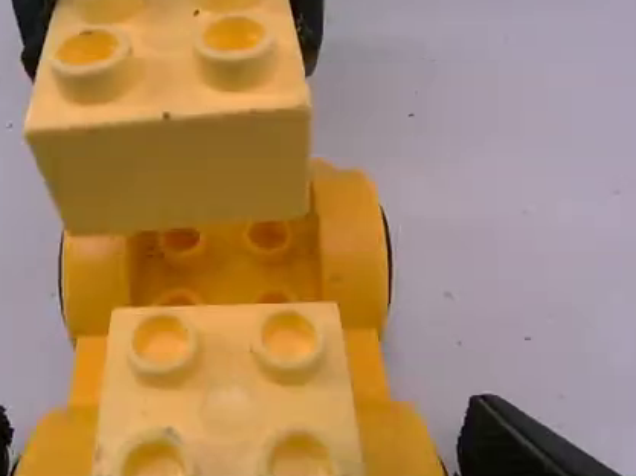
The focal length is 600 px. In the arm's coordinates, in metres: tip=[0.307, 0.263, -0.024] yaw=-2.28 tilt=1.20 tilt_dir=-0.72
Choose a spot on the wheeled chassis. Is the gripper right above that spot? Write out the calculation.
Wheeled chassis: pixel (354, 252)
Spot straight below the gripper: (238, 432)
Gap right in the image ≈ 0.020 m
Gap up in the image ≈ 0.025 m
Image right, in the arm's axes = (cos(yaw), sin(yaw)) = (cos(-2.28), sin(-2.28)) = (-0.651, -0.759)
Image up, in the arm's axes = (-sin(yaw), cos(yaw)) = (0.759, -0.651)
Move = gap right · image right + gap up · image up = 0.020 · (-0.651, -0.759) + 0.025 · (0.759, -0.651) = (0.006, -0.031) m
Goal = tip + move = (0.307, 0.263) + (0.006, -0.031) = (0.313, 0.232) m
Length of the move = √(0.006² + (-0.031)²) = 0.032 m
Lined up (within 0.02 m)? 0.032 ≥ 0.02, so no
